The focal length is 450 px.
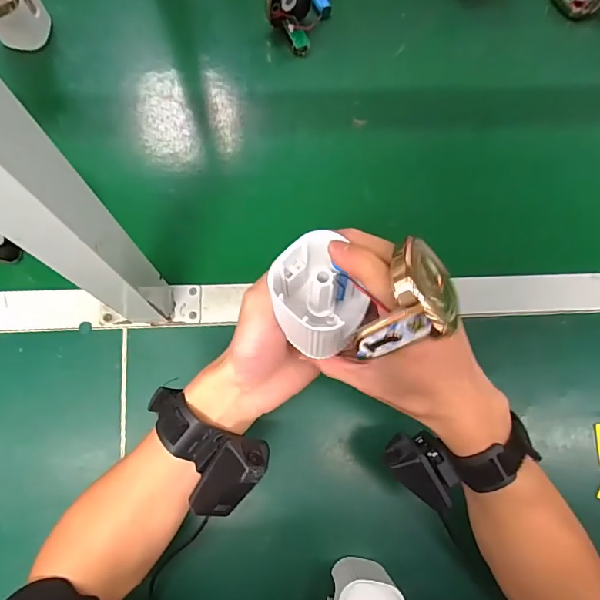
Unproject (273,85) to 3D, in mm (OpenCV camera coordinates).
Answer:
(-31, -240, 546)

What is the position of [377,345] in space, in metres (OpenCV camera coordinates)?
(0.042, 0.027, 0.246)

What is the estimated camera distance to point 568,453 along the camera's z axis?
0.434m

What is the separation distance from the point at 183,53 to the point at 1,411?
46.1cm

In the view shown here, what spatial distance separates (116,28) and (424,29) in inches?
14.47

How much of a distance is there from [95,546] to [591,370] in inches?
19.22

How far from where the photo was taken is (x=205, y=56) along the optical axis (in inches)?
23.18

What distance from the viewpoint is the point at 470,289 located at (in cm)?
51.4

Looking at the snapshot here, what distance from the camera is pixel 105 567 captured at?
0.314 metres

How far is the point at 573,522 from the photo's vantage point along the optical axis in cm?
33.4

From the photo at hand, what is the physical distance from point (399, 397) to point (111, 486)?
0.223m

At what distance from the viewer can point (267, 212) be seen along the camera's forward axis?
0.511 m

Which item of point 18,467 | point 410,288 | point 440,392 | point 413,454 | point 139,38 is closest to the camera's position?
point 410,288

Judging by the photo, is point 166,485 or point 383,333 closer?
point 383,333

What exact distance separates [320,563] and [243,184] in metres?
0.403

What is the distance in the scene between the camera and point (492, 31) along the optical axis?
588mm

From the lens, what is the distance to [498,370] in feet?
1.482

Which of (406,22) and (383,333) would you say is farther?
(406,22)

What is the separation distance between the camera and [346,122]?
53.4cm

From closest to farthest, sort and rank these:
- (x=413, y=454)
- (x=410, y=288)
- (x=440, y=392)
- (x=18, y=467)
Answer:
(x=410, y=288), (x=440, y=392), (x=413, y=454), (x=18, y=467)

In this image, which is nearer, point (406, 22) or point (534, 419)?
point (534, 419)

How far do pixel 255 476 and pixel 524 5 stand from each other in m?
0.641

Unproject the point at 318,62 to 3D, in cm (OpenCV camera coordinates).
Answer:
(2.1, -27.0, 55.6)
